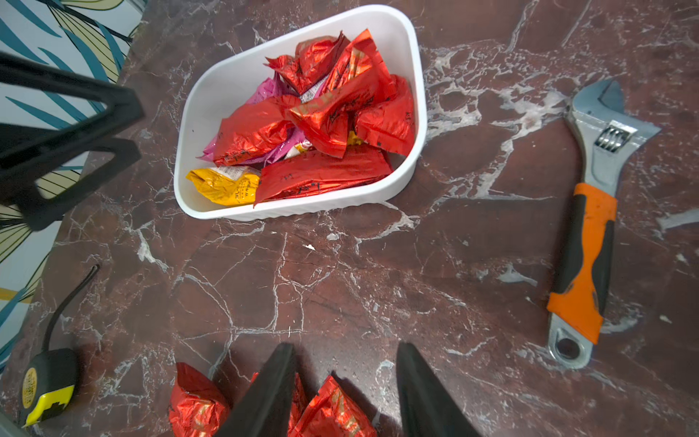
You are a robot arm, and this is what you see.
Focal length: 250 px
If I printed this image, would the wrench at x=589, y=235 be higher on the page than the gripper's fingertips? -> Yes.
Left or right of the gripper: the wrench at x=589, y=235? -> Right.
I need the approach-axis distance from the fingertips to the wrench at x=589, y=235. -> 9 centimeters.
